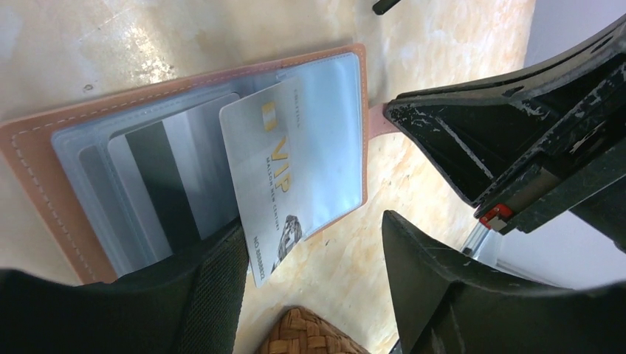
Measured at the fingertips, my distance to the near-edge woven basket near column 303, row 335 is 0.093 m.
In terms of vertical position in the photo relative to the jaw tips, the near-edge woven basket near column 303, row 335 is further down.
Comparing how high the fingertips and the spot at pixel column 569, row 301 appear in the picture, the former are higher.
